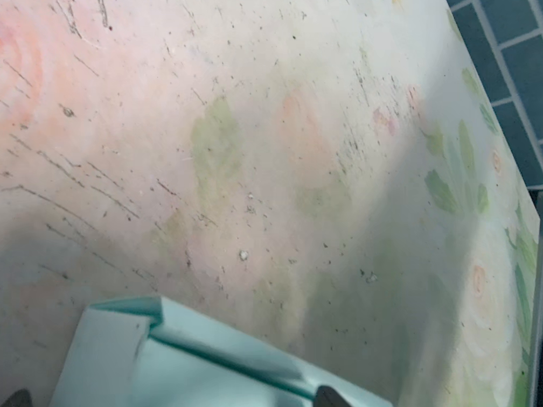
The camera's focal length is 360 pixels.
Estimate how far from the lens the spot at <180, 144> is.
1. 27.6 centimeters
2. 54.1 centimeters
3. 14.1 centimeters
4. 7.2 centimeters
3. 14.1 centimeters
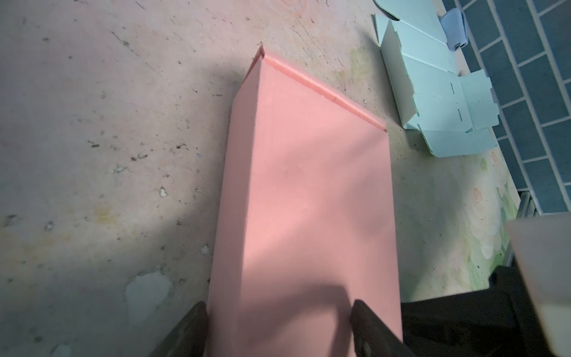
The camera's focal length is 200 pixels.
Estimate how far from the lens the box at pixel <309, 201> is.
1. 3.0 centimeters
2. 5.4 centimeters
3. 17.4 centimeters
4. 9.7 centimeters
4. 9.7 centimeters
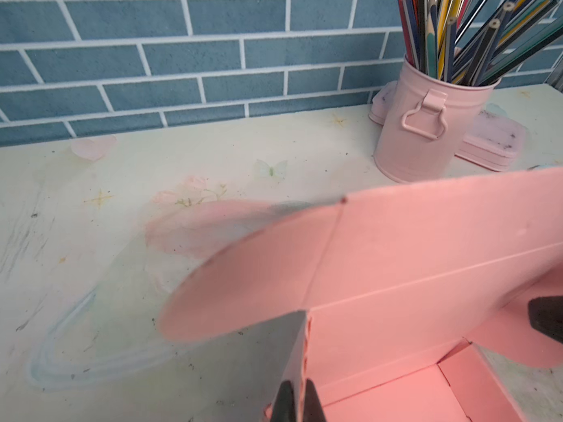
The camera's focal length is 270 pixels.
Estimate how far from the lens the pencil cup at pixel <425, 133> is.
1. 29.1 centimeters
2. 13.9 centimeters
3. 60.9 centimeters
1. 29.1 centimeters
